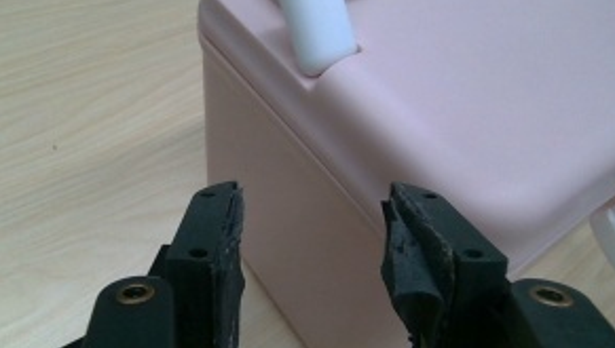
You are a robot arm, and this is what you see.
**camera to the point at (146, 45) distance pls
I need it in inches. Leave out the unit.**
15.0

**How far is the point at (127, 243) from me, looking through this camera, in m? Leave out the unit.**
0.257

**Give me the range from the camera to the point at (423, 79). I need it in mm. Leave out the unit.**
153

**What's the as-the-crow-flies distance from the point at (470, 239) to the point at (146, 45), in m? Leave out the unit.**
0.363

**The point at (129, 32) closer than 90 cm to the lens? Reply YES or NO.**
YES

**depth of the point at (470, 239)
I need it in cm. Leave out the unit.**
8.1

